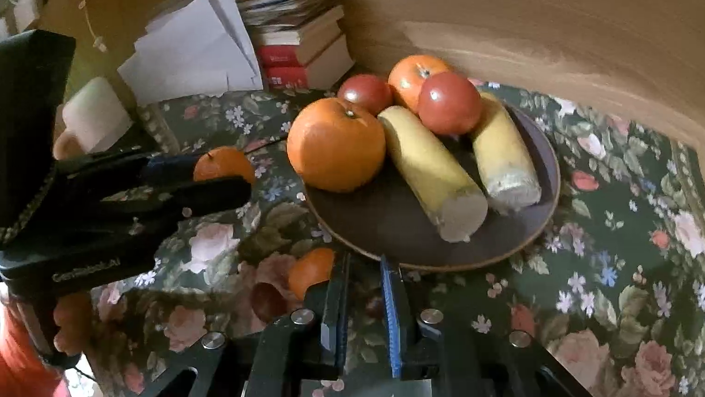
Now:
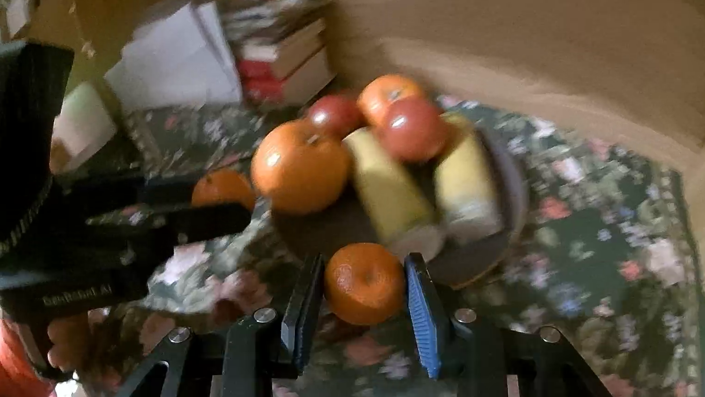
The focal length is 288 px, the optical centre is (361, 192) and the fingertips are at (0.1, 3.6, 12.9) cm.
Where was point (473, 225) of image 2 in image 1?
[515, 193]
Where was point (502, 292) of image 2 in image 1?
[545, 262]
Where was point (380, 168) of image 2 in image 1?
[418, 142]
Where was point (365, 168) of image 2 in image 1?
[403, 142]
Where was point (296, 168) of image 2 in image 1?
[333, 144]
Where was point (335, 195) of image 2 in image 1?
[375, 170]
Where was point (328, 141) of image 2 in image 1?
[364, 116]
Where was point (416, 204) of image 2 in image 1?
[459, 175]
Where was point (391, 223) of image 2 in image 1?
[434, 195]
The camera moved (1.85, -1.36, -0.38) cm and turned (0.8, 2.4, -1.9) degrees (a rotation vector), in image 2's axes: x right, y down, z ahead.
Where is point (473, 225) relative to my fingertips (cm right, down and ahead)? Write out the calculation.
In image 1: (515, 193)
Lens distortion: too large to triangulate
Depth by eye ≈ 16.1 cm
Right of the camera ≈ 6.7 cm
Down from the camera ≈ 1.9 cm
From the fingertips = (right, down, depth) − fingertips = (6.7, 1.9, 16.1) − (0.1, 3.6, 12.9) = (6.6, -1.7, 3.2) cm
Is that point where the fingertips would close? no
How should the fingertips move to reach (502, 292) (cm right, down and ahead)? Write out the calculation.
In image 1: (545, 262)
Lens distortion: too large to triangulate
Depth by eye ≈ 15.8 cm
Right of the camera ≈ 8.9 cm
Down from the camera ≈ 6.3 cm
From the fingertips = (right, down, depth) − fingertips = (8.9, 6.3, 15.8) − (0.1, 3.6, 12.9) = (8.8, 2.7, 2.9) cm
Is that point where the fingertips would close? no
